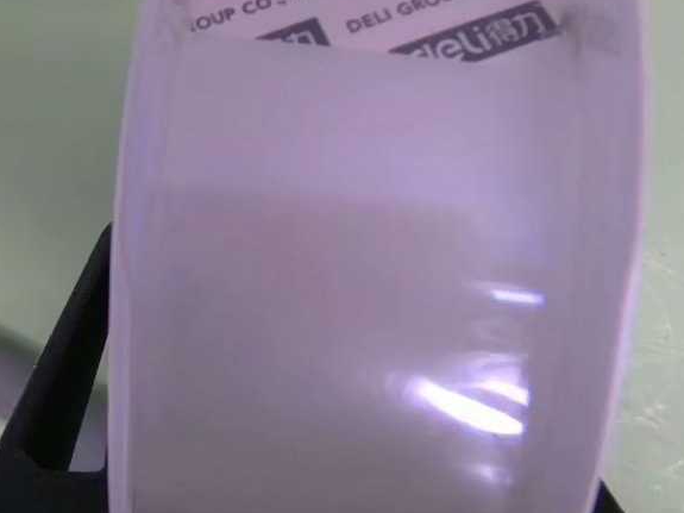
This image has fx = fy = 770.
[request] The surface at 114,5 is how far from the camera in cm? Round it. Leave out the unit.
[reply] 21
[request] At what distance from the camera does the roll at 376,308 appear in cm? Round it. Leave out the unit.
[reply] 8
[request] Check whether the distance from the camera to the surface at 82,351 exceeds 6.5 cm.
[reply] Yes
